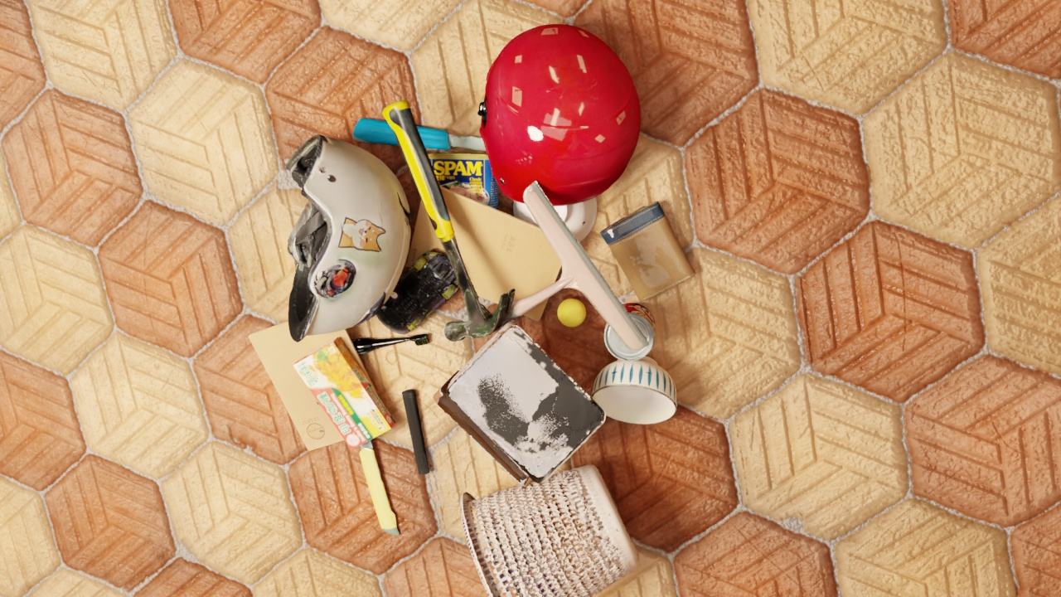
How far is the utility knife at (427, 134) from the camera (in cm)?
107.1
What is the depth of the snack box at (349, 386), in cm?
112.4
